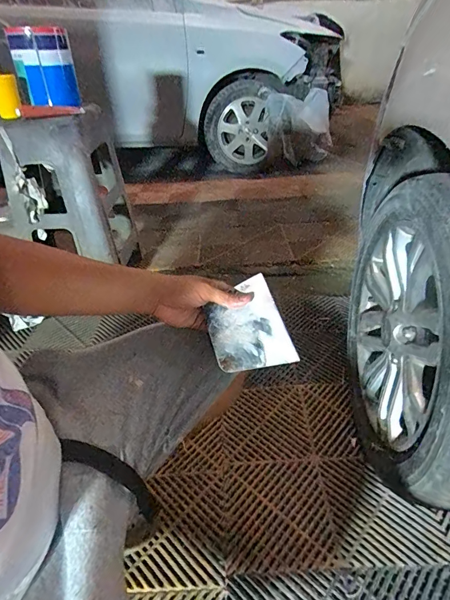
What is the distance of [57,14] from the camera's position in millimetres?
2125

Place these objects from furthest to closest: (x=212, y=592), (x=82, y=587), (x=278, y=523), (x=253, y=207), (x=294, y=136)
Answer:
(x=294, y=136), (x=253, y=207), (x=278, y=523), (x=212, y=592), (x=82, y=587)

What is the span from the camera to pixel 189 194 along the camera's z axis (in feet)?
7.287

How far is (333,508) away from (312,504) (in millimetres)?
39

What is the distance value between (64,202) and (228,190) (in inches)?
50.25

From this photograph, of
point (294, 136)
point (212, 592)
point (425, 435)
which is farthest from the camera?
point (294, 136)

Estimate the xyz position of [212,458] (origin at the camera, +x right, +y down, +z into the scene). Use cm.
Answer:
(-2.8, 34.1, 79.7)

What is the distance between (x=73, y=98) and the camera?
109.9cm

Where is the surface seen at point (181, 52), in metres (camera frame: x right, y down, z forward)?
(-0.252, -1.429, 2.128)

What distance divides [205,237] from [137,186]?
2.946 feet

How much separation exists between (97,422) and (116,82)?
234.2cm

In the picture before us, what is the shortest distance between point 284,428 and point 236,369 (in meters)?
0.433

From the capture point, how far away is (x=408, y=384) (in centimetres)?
60.2

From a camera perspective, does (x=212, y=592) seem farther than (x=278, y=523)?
No

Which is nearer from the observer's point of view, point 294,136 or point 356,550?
point 356,550

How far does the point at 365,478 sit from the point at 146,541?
17.22 inches

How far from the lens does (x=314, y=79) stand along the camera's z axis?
2294mm

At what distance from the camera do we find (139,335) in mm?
554

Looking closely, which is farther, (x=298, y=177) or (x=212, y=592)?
(x=298, y=177)

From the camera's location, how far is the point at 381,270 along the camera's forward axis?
79.1 cm

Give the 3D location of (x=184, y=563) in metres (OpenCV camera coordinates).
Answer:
(-0.070, 0.460, 0.643)

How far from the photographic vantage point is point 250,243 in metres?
1.592

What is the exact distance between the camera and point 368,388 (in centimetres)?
77.7
